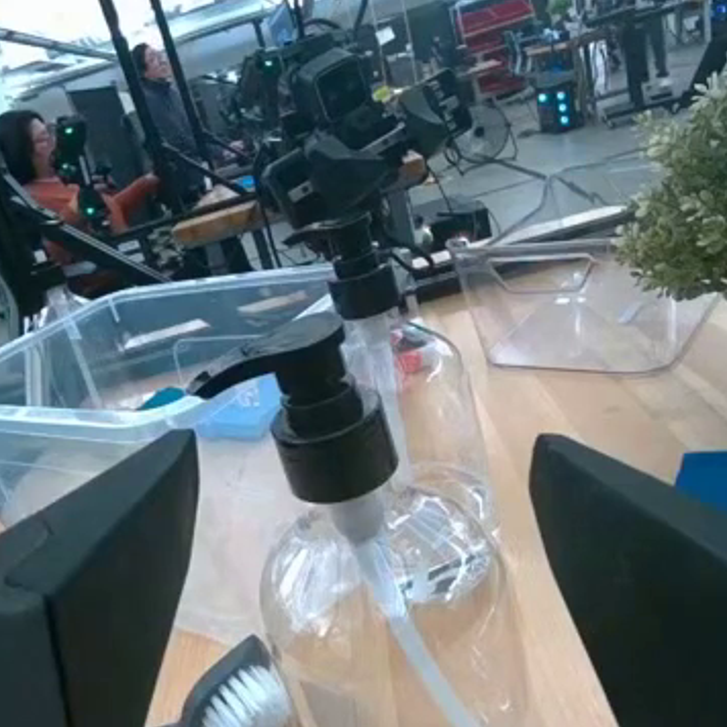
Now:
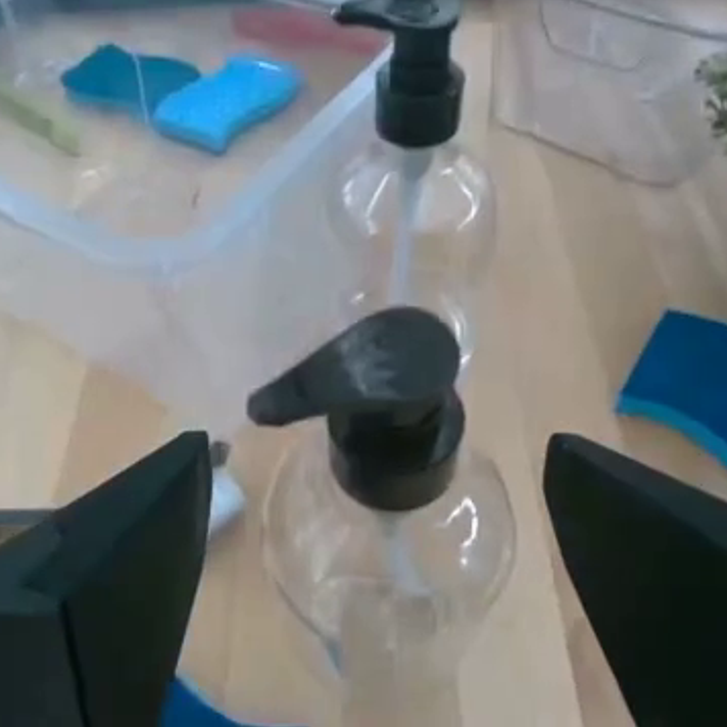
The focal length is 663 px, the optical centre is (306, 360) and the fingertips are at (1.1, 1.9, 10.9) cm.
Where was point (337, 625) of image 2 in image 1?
[351, 684]
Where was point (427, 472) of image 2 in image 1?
[362, 445]
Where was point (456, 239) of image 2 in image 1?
[432, 402]
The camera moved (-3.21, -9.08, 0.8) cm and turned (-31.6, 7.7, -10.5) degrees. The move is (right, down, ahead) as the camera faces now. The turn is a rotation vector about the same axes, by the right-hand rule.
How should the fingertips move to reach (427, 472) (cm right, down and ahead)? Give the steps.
Match in image 1: (362, 445)
Lens distortion: small
With the camera's turn undone = (362, 445) rotated by (31.6, -7.7, 10.5) degrees = (290, 64)
Shift in y = 64 - 472 = -408 px
Pixels from centre = 64 - 360 = -296 px
Depth = (focal length · move down - pixels from centre · move ahead) / shift = (663 · (-9.08) - (-296) · 0.8) / (-408) = (-6020.04 - (-236.8)) / (-408) = -5783.24 / (-408) = 14.2 cm
Right of the camera = (x - centre x) · depth / focal length = (427 - 306) · 14.2 / 663 = 2.6 cm
Down from the camera = (y - centre y) · depth / focal length = (472 - 360) · 14.2 / 663 = 2.4 cm
Offset = (right, down, depth) - fingertips = (2.6, 2.4, 14.2) - (1.1, 1.9, 10.9) = (1.5, 0.5, 3.3) cm
Between the fingers? no
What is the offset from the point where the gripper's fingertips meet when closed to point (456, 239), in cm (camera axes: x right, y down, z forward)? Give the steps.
Match in image 1: (432, 402)
Lens distortion: small
With the camera's turn undone = (432, 402) rotated by (31.6, -7.7, 10.5) degrees = (375, 30)
Shift in y = 30 - 239 = -209 px
Pixels from centre = 30 - 360 = -330 px
Depth = (focal length · move down - pixels from centre · move ahead) / shift = (663 · (-9.08) - (-330) · 0.8) / (-209) = (-6020.04 - (-264)) / (-209) = -5756.04 / (-209) = 27.5 cm
Right of the camera = (x - centre x) · depth / focal length = (456 - 306) · 27.5 / 663 = 6.2 cm
Down from the camera = (y - centre y) · depth / focal length = (239 - 360) · 27.5 / 663 = -5.0 cm
Offset = (right, down, depth) - fingertips = (6.2, -5.0, 27.5) - (1.1, 1.9, 10.9) = (5.1, -6.9, 16.6) cm
Between the fingers? no
